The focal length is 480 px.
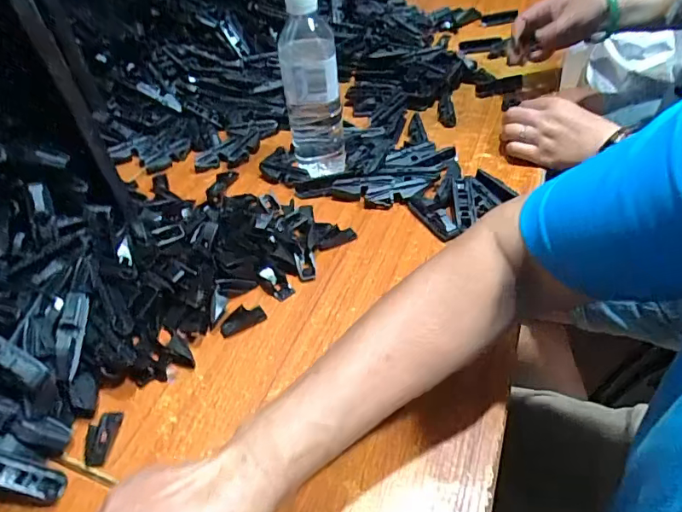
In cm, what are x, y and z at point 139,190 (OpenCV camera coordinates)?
(-26.5, -8.6, 62.9)

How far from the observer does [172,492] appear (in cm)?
26.1

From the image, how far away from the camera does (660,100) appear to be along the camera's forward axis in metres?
0.784

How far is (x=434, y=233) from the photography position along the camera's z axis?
0.512m

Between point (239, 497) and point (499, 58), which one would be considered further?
point (499, 58)

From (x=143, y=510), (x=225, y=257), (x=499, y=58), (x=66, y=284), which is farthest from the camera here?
(x=499, y=58)

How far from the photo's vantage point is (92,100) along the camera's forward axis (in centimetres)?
69.1

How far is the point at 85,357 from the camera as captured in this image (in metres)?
0.407

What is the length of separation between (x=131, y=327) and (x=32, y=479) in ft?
0.423

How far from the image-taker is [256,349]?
0.425m

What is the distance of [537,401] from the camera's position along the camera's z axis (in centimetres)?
46.9

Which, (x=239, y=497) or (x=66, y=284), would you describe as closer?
(x=239, y=497)

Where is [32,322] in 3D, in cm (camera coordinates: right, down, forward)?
(-24.3, 5.3, 37.8)

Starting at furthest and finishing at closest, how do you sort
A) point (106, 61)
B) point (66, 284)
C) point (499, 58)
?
point (499, 58)
point (106, 61)
point (66, 284)

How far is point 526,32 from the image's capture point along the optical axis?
65.2 cm

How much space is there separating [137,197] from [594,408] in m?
0.554

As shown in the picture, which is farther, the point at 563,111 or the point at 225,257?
the point at 563,111

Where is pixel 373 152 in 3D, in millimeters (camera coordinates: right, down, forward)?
(42, -132, 608)

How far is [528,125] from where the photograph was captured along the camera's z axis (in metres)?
0.583

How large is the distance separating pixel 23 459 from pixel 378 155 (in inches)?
18.23

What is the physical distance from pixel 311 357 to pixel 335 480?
103 mm

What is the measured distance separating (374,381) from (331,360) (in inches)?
1.18

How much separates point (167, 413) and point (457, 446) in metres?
0.225
